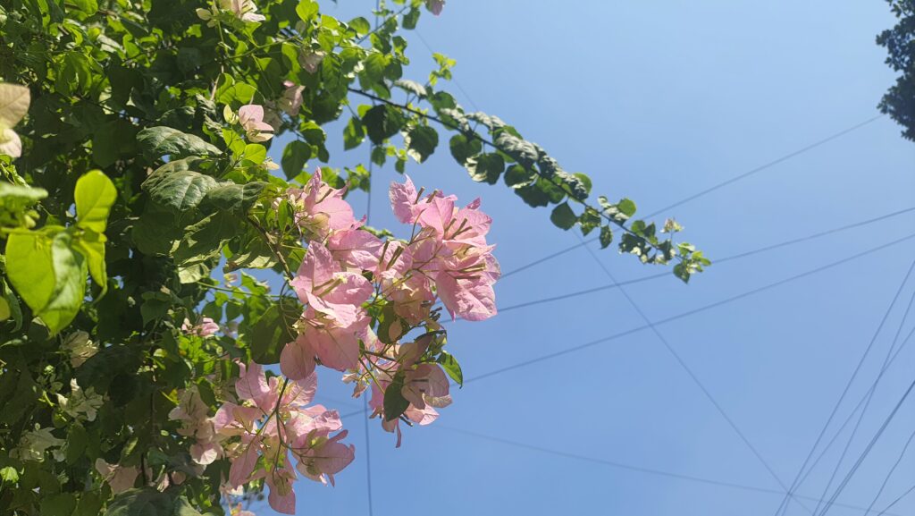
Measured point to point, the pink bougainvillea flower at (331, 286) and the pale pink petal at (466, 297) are 4 in apart.
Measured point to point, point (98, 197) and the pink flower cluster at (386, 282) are 10 in apart.
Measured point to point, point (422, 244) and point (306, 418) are 8 in apart.
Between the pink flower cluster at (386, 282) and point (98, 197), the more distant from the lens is the pink flower cluster at (386, 282).
